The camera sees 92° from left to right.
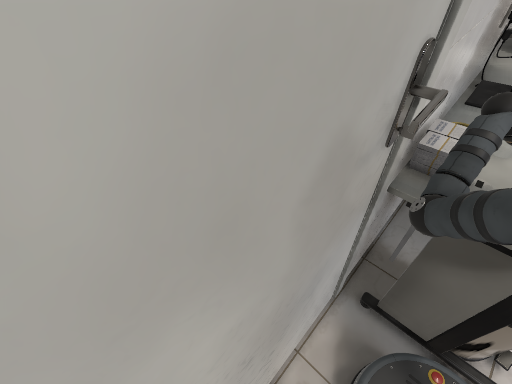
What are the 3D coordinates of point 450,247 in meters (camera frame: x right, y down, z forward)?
(0.539, 0.154, 0.681)

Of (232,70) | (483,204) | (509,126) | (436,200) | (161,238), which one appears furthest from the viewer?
(509,126)

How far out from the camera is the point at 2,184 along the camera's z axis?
8.4cm

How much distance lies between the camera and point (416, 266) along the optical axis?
2.657ft

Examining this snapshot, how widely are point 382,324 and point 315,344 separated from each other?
0.322 meters

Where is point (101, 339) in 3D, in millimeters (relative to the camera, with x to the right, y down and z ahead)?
(-98, 94, 157)

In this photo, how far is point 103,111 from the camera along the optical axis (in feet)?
0.316

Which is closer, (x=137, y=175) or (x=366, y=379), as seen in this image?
(x=137, y=175)

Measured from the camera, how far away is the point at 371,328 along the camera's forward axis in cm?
110.9

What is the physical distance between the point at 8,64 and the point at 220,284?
0.218 metres

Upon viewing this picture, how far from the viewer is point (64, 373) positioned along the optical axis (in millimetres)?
147

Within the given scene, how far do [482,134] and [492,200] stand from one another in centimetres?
21.1

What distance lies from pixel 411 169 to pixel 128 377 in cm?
80.6

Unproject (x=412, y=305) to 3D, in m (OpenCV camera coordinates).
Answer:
(0.598, 0.434, 0.939)

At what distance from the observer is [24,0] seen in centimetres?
6.9

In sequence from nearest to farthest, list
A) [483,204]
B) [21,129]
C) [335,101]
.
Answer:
[21,129]
[335,101]
[483,204]

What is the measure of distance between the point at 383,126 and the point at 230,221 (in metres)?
0.339

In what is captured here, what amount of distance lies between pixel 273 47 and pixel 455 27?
428 millimetres

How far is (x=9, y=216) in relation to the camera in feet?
0.296

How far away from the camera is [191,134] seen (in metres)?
0.132

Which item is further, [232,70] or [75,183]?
[232,70]

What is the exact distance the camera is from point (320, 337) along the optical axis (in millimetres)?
1101

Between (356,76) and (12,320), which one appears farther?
(356,76)
